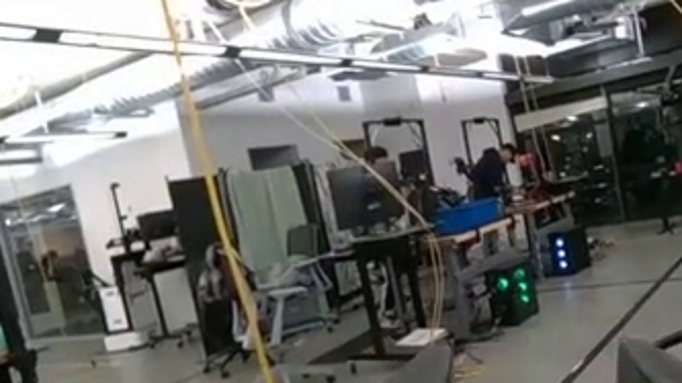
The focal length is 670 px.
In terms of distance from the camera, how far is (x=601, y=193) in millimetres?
5848

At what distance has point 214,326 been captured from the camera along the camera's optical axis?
5162 millimetres

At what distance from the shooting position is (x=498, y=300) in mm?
5082

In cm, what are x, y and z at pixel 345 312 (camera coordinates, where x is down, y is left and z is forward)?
(106.3, -5.0, 584.7)

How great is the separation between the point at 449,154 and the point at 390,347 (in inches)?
85.26

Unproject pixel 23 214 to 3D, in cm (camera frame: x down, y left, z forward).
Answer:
(21.0, 256.7, 603.9)

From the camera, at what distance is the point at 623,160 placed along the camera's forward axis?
18.872 feet

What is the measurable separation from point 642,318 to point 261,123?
3735 mm

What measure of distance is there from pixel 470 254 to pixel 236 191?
80.25 inches

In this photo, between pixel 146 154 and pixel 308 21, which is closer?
pixel 308 21

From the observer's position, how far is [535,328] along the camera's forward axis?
4.575 m

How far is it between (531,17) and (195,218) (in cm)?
314.6

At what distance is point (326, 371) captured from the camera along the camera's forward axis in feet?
15.031

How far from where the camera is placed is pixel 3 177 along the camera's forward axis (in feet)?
19.736

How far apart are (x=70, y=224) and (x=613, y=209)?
187.61 inches

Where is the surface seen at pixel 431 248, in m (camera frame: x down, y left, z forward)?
(0.413, -0.653, 4.723)

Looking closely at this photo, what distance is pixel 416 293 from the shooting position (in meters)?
4.731

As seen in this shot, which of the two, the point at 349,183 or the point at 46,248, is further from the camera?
the point at 46,248

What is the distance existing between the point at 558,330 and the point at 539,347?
1.064 ft

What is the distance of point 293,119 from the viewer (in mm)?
6249

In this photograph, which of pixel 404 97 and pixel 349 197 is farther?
pixel 404 97
